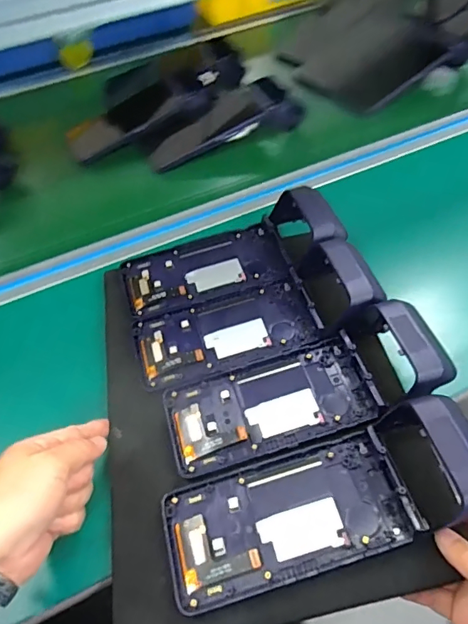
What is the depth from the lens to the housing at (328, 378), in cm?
38.3
